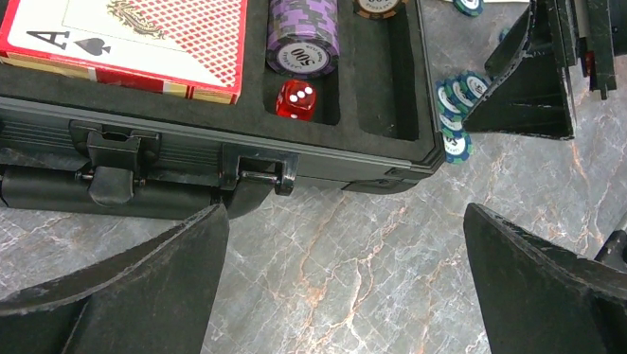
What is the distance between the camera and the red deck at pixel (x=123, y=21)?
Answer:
approx. 18.1 centimetres
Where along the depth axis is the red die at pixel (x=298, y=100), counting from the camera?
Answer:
approx. 21.5 centimetres
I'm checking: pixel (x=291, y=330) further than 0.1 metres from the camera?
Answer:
yes
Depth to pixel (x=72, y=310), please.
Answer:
approx. 7.0 centimetres
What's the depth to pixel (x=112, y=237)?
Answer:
approx. 22.2 centimetres
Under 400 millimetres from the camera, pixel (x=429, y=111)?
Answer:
yes
